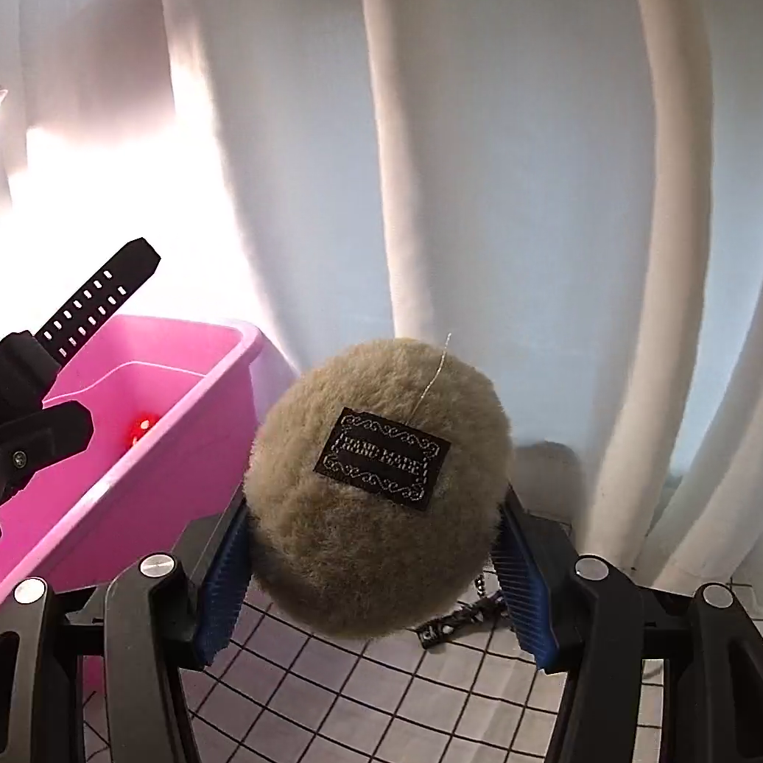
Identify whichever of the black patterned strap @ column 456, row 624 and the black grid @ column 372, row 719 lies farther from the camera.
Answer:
the black patterned strap
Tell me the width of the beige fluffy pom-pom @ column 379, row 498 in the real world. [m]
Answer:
0.061 metres
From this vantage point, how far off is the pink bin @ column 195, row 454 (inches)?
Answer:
13.4 inches
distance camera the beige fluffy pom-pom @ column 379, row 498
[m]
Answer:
0.094 metres
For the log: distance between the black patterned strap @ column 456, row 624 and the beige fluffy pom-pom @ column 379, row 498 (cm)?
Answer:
30.1 centimetres
